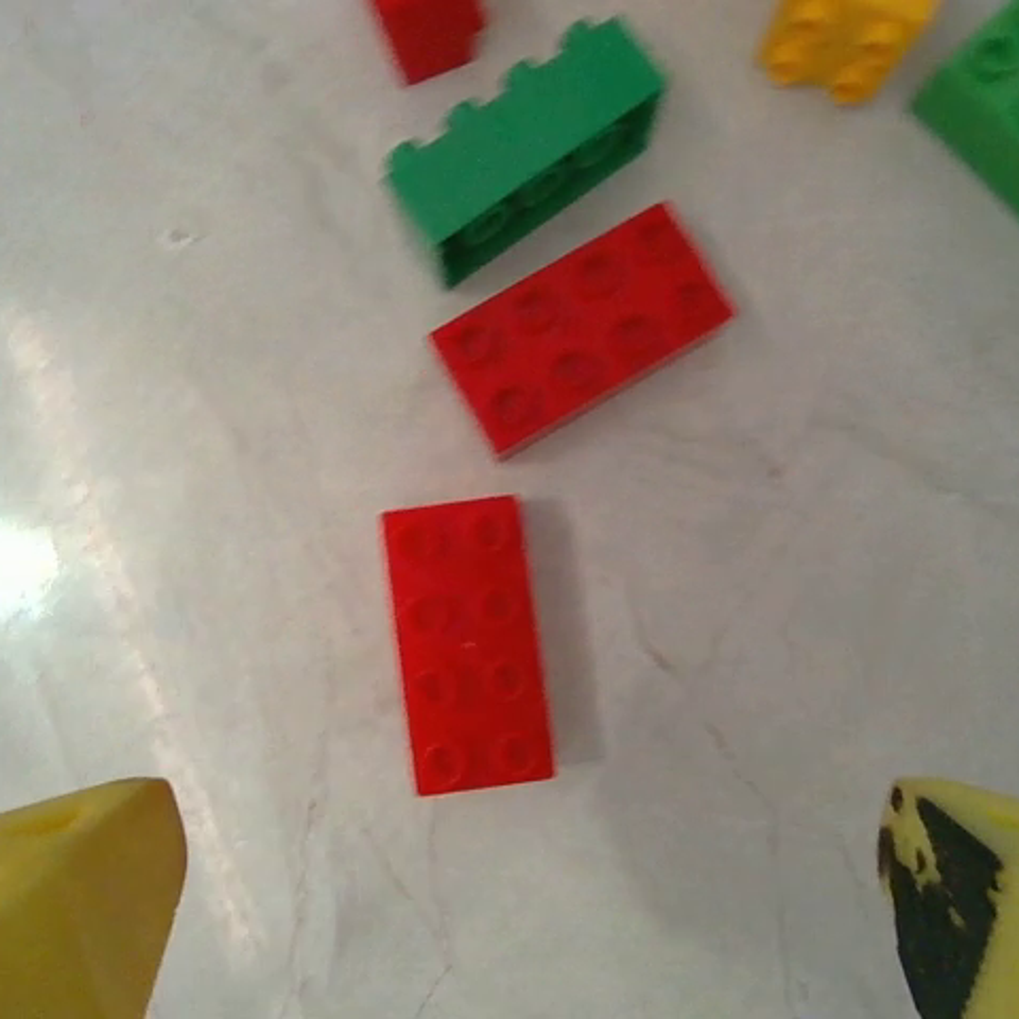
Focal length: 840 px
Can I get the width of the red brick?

3.1cm.

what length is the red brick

6.3cm.

